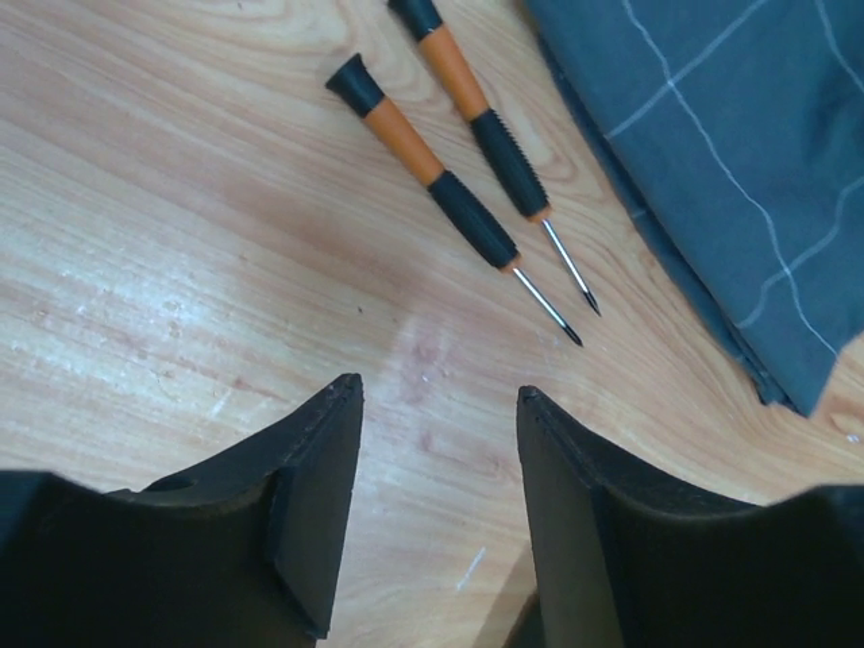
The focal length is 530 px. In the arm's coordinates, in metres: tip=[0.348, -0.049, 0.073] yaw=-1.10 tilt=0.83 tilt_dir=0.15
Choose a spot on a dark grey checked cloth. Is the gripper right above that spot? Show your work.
Dark grey checked cloth: at (718, 111)
Spot straight below the gripper: (390, 360)
Offset right in the picture ~ 0.124 m
Offset up in the picture ~ 0.101 m
Picture right, in the arm's axes = (cos(yaw), sin(yaw)) = (cos(-1.10), sin(-1.10)) = (0.454, -0.891)
Picture up, in the arm's axes = (-sin(yaw), cos(yaw)) = (0.891, 0.454)
Move = offset right * picture right + offset up * picture up = 0.124 * (0.454, -0.891) + 0.101 * (0.891, 0.454) = (0.146, -0.065) m
New position = tip + move = (0.348, -0.049) + (0.146, -0.065) = (0.494, -0.114) m
Distance to move = sqrt(0.146**2 + (-0.065)**2) = 0.160 m
Lined up (within 0.02 m)? 0.160 >= 0.02, so no
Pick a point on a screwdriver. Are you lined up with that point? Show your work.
Screwdriver: at (439, 47)
Spot straight below the gripper: (390, 360)
Offset right in the picture ~ 0.011 m
Offset up in the picture ~ 0.112 m
Picture right, in the arm's axes = (cos(yaw), sin(yaw)) = (cos(-1.10), sin(-1.10)) = (0.454, -0.891)
Picture up, in the arm's axes = (-sin(yaw), cos(yaw)) = (0.891, 0.454)
Move = offset right * picture right + offset up * picture up = 0.011 * (0.454, -0.891) + 0.112 * (0.891, 0.454) = (0.105, 0.041) m
New position = tip + move = (0.348, -0.049) + (0.105, 0.041) = (0.453, -0.008) m
Distance to move = sqrt(0.105**2 + 0.041**2) = 0.113 m
Lined up (within 0.02 m)? 0.113 >= 0.02, so no
